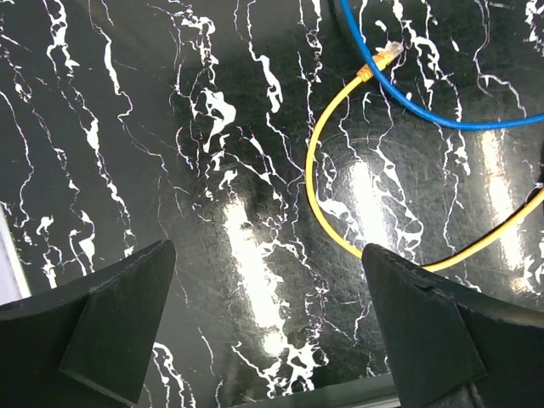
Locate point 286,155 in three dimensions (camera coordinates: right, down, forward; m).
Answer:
(0.013, -0.049, 0.311)

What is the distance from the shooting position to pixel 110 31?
0.31 meters

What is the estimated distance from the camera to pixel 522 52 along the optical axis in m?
0.29

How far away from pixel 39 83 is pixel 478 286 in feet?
1.52

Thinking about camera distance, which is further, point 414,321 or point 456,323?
point 414,321

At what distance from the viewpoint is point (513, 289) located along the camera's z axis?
314 millimetres

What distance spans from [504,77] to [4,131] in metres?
0.47

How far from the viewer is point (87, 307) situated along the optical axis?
0.260ft

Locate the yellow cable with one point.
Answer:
[310,181]

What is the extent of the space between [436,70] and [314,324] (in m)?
0.26

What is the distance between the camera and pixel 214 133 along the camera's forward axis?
0.31 meters

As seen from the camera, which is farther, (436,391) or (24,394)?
(436,391)

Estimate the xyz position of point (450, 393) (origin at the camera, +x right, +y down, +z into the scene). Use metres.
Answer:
(0.043, 0.045, 0.079)

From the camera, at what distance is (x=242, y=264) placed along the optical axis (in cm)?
32.3

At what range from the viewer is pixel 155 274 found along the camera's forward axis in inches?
4.89

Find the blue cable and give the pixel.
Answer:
[439, 120]

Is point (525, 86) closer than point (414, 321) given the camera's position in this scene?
No

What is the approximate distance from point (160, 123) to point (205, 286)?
0.16 m

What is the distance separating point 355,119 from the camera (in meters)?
0.30
